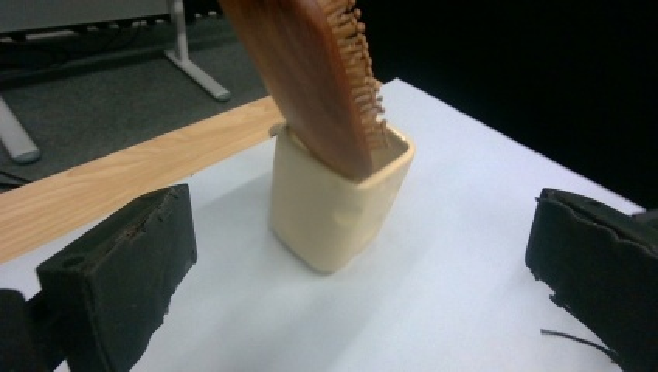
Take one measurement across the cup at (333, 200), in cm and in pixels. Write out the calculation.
Physical span ~ 9.8 cm
Endpoints: (270, 199), (393, 201)
Span in the image = sqrt((393 - 270)**2 + (201 - 199)**2) = 123 px
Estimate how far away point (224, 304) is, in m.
0.25
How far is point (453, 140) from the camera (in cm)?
48.1
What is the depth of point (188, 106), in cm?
145.2
